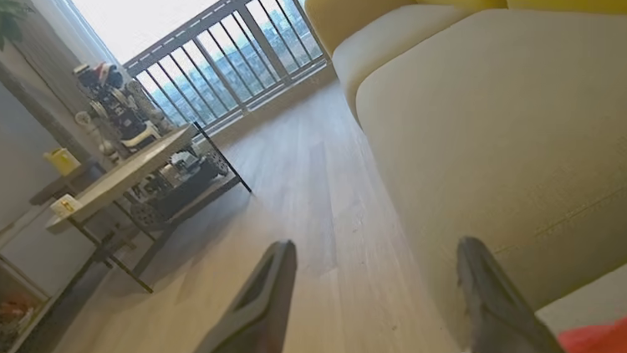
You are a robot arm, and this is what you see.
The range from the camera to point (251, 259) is 1.47 m.
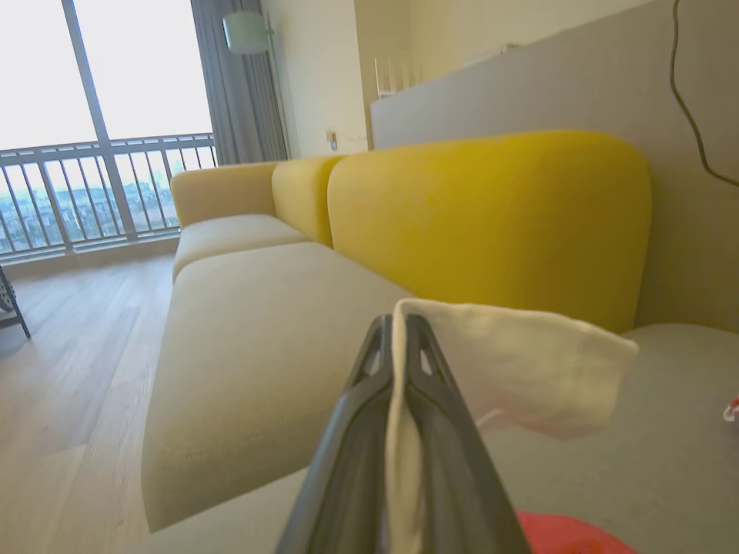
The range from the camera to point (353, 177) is 1.16 m.
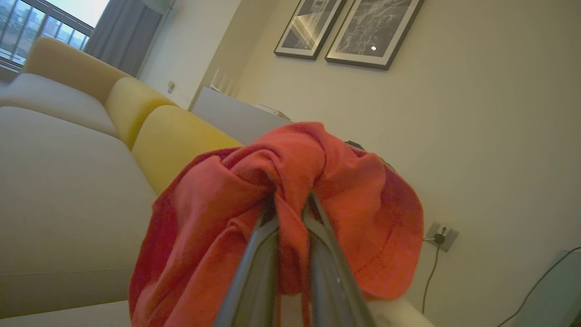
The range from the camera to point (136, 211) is 0.71 m.
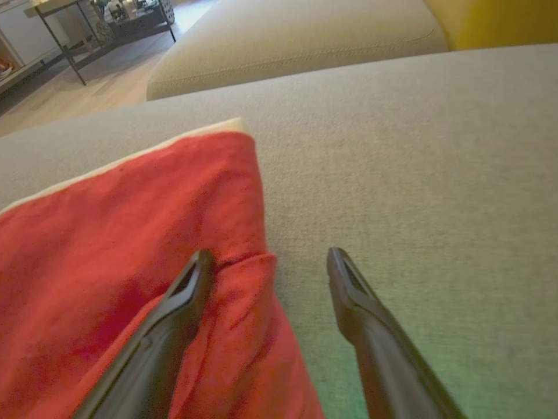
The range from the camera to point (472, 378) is 0.10 m.
